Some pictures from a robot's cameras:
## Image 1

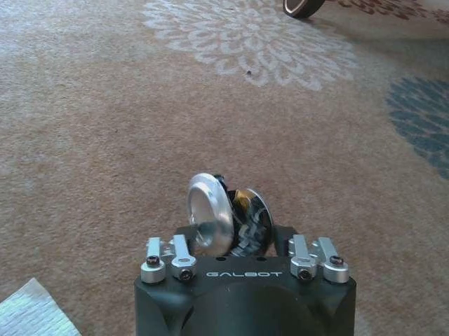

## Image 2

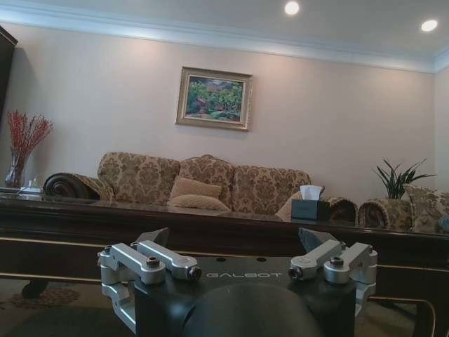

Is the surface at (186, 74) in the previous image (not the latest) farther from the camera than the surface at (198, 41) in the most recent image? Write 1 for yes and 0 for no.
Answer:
0
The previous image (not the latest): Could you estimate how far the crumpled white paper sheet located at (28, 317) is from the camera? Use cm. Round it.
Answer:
17 centimetres.
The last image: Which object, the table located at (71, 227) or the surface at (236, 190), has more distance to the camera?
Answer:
The surface at (236, 190).
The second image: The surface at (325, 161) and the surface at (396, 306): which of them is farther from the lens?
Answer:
The surface at (325, 161).
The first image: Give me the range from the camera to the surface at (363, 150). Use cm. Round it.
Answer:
36 centimetres.
